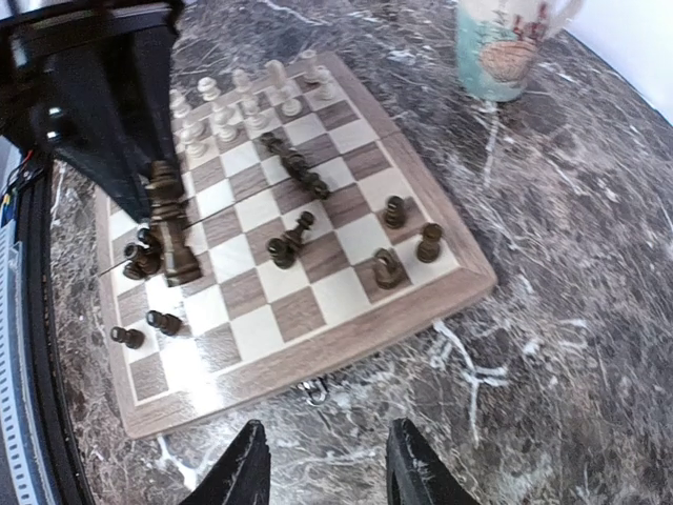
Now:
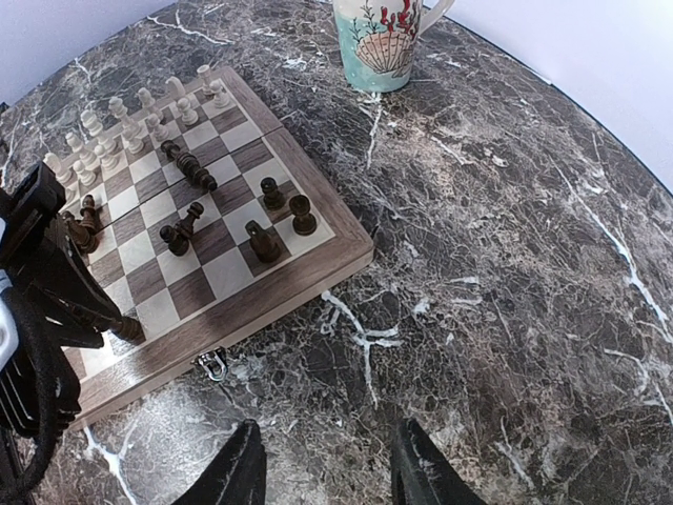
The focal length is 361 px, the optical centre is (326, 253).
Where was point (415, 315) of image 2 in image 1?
[525, 355]
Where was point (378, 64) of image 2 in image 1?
[500, 73]
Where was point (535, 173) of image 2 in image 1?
[644, 211]
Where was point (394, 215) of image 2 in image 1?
[512, 244]
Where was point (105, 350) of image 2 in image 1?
[193, 366]
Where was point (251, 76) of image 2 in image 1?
[353, 64]
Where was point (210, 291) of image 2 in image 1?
[320, 315]
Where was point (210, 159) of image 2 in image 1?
[319, 159]
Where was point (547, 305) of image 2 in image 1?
[642, 355]
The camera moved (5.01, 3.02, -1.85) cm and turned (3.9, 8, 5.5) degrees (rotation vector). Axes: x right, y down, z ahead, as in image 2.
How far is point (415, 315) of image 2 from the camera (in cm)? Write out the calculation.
Match in image 1: (525, 355)
Lens distortion: too large to triangulate
Estimated depth ~ 25.1 cm
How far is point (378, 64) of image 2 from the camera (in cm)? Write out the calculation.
Match in image 1: (500, 73)
Lens distortion: too large to triangulate
Estimated depth ~ 32.0 cm
